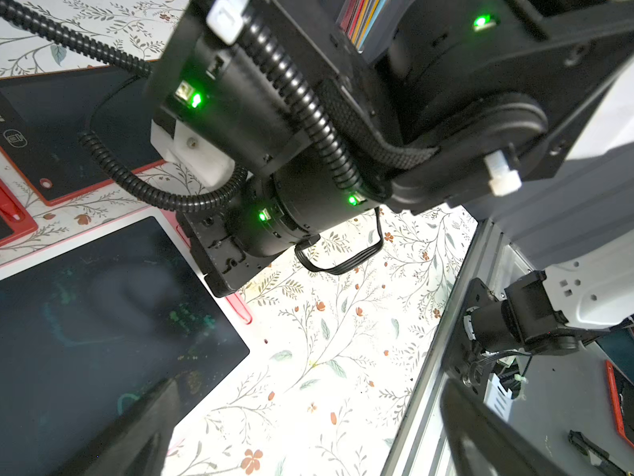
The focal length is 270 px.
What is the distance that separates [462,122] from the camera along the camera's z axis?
0.090 m

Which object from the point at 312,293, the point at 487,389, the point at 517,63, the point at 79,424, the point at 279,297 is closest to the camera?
the point at 517,63

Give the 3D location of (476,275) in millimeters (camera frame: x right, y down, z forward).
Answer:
(293, 65, 510)

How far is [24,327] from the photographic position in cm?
19.1

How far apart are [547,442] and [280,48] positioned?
57.9 centimetres

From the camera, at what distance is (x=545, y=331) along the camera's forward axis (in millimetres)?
321

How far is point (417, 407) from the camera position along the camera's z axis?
12.86 inches

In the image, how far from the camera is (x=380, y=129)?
0.319 ft

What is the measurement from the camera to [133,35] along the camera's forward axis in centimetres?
36.7

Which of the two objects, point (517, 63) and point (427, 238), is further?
point (427, 238)

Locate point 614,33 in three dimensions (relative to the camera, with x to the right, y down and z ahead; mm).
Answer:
(80, -52, 76)

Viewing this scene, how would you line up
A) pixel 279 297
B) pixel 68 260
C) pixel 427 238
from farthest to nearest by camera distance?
pixel 427 238 → pixel 279 297 → pixel 68 260

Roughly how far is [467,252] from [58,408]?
1.955ft

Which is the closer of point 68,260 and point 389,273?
point 68,260

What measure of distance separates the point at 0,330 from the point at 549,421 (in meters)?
0.664

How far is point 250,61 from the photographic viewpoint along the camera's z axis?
0.091m

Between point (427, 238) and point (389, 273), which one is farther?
point (427, 238)

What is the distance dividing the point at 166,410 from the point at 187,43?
110 mm

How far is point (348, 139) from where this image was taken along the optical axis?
101 mm

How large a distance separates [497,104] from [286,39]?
2.71 inches

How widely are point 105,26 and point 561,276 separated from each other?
2.082ft

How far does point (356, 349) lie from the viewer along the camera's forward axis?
32.1cm

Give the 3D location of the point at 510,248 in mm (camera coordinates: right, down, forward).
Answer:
(433, 21, 623)
